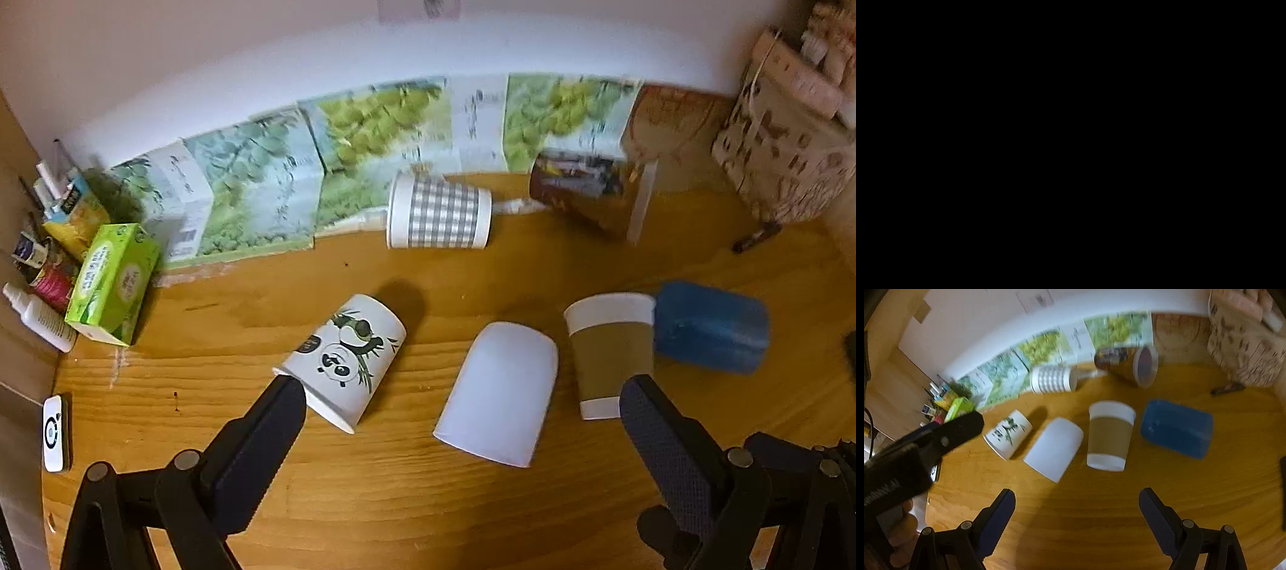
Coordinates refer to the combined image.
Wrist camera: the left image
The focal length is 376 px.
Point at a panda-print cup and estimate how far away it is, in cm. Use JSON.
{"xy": [340, 357], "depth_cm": 23.3}
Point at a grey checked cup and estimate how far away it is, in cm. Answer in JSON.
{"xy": [439, 220], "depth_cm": 30.9}
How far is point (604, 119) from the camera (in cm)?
39.9
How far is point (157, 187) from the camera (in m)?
0.37
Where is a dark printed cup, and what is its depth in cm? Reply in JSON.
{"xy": [593, 194], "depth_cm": 31.8}
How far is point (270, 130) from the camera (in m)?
0.35
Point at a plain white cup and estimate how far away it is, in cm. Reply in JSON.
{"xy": [497, 393], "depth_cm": 23.1}
